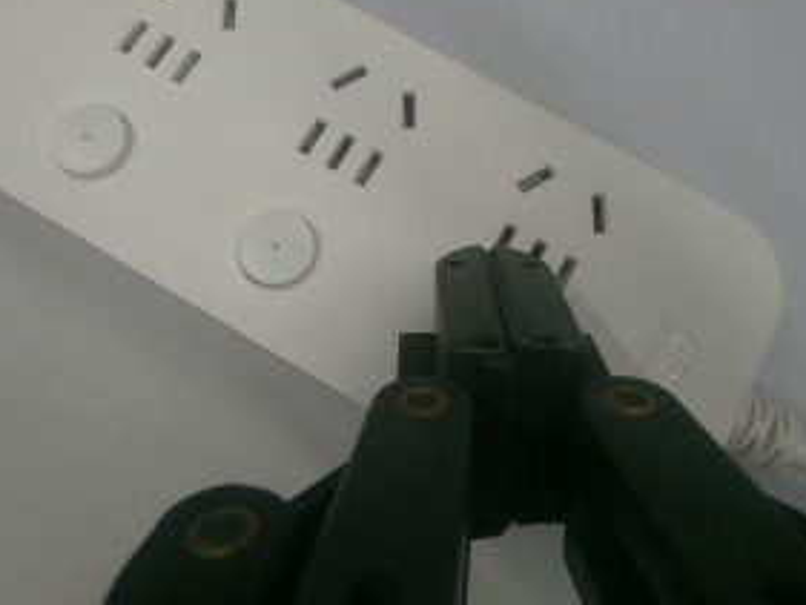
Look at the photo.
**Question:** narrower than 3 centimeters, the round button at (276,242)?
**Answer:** yes

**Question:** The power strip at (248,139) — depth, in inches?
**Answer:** 4.7

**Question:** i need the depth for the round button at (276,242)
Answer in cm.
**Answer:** 11.5

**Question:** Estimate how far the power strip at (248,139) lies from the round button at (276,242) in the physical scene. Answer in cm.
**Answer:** 2.2

